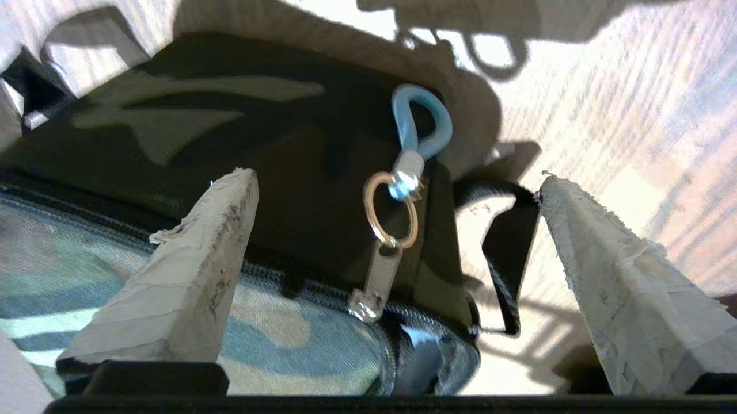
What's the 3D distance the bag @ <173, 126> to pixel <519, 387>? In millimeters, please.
It comes to 492 mm.
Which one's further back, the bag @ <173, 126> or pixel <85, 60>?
Pixel <85, 60> is deeper.
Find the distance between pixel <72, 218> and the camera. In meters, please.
The depth is 0.125 m.
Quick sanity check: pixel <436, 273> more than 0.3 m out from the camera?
No.
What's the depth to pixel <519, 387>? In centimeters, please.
Roughly 47.2 cm.
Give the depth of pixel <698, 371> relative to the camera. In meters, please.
Looks like 0.062 m.
